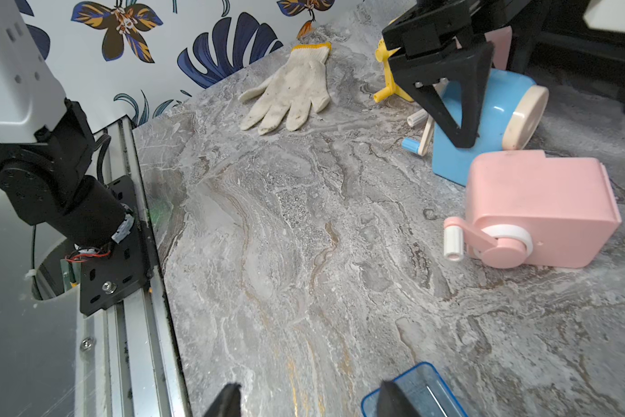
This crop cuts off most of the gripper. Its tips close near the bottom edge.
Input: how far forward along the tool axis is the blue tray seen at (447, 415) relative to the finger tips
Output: About 0.056 meters.
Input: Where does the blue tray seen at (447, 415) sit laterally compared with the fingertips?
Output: Estimate: 0.082 meters right.
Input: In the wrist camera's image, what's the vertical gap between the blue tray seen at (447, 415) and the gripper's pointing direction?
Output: 0.091 meters down in the wrist view.
